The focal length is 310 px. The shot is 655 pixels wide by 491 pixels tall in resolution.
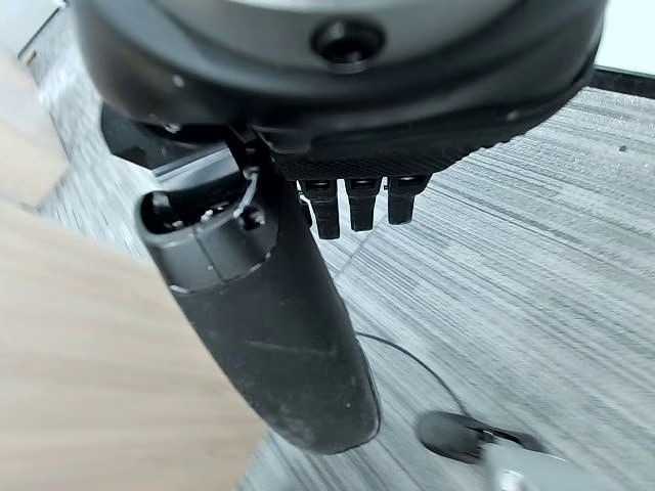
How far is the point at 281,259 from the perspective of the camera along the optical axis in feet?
0.239

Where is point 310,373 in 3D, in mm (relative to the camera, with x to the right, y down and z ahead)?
(-4, 33, 88)

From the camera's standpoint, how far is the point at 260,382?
8.9 cm

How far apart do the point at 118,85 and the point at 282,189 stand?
0.113 ft

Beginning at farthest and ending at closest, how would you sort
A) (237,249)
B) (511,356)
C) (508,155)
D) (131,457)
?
(508,155) → (511,356) → (131,457) → (237,249)

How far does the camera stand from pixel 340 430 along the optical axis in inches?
4.40

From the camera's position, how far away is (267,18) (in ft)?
0.130

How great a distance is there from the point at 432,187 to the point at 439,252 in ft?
0.537

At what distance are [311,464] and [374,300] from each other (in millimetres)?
336

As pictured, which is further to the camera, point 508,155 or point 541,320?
point 508,155

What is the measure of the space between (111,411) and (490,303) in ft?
1.896

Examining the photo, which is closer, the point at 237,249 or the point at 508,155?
the point at 237,249

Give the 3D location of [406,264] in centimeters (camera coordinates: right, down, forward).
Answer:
(17.2, 1.4, 65.8)

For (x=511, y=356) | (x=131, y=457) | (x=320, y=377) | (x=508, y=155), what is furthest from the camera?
(x=508, y=155)

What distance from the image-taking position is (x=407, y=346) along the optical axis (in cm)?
59.2

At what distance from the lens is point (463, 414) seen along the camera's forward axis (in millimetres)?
512

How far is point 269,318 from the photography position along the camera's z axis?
7.6 cm

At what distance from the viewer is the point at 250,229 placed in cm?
6.7

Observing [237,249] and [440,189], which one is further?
[440,189]

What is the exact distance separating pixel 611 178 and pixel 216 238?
0.725 meters

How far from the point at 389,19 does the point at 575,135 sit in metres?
0.763

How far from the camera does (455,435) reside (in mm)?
495

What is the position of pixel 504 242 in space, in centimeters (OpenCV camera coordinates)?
(33.7, -2.8, 58.7)
